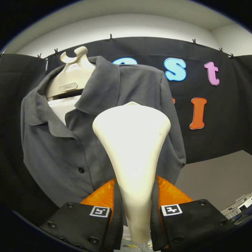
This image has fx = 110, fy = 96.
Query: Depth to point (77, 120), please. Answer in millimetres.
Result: 217 millimetres.
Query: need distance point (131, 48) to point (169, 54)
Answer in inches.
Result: 14.0 inches.
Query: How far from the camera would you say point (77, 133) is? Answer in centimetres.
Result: 22.1 centimetres.
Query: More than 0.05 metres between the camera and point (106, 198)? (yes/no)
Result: Yes.
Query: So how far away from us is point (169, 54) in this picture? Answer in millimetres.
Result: 763 millimetres.
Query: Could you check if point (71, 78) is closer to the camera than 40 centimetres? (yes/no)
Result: Yes.
